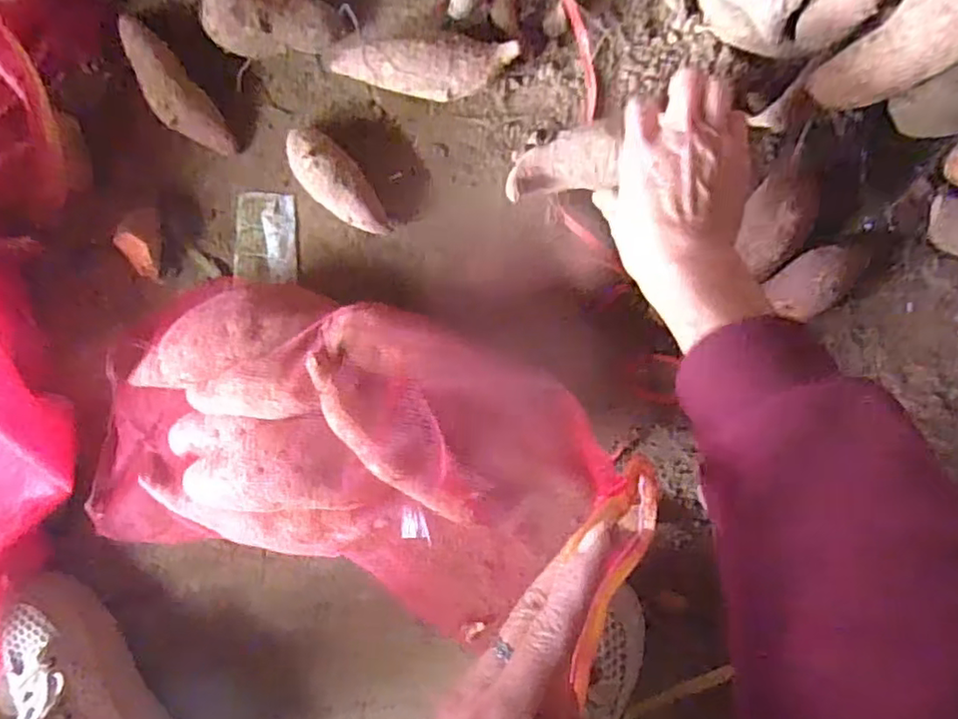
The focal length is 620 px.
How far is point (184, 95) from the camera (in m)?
0.445
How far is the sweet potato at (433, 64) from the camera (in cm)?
43.7
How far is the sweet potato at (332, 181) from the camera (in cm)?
45.7
